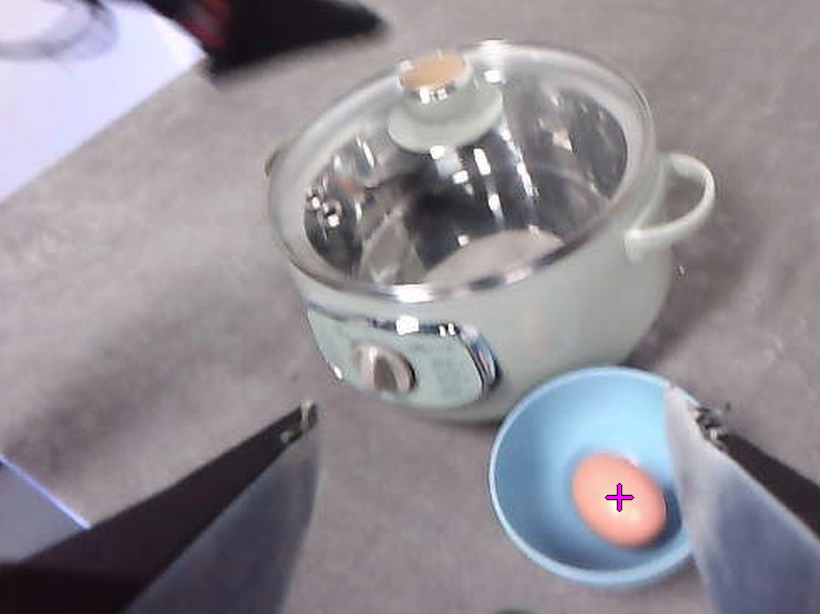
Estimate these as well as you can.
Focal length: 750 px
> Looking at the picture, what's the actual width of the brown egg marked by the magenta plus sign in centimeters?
5.3 cm
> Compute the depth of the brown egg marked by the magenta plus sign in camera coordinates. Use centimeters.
39.1 cm
